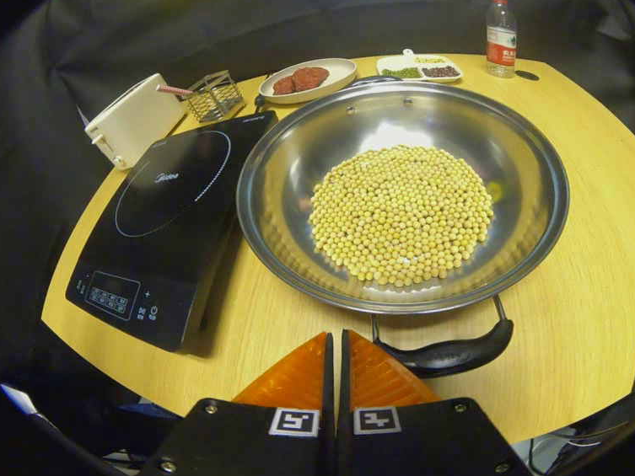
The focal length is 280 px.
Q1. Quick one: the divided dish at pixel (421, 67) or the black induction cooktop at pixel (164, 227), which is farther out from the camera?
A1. the divided dish

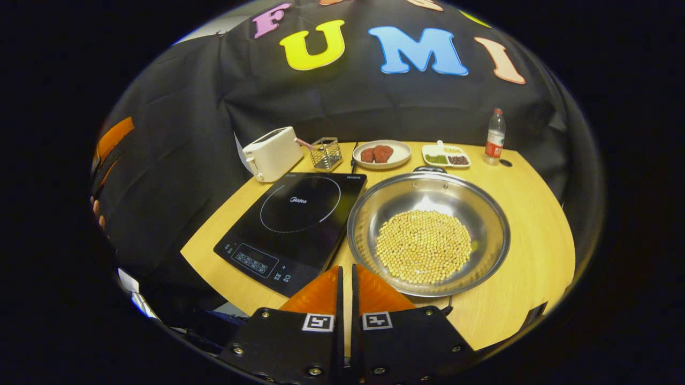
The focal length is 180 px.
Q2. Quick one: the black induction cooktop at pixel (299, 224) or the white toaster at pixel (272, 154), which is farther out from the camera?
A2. the white toaster

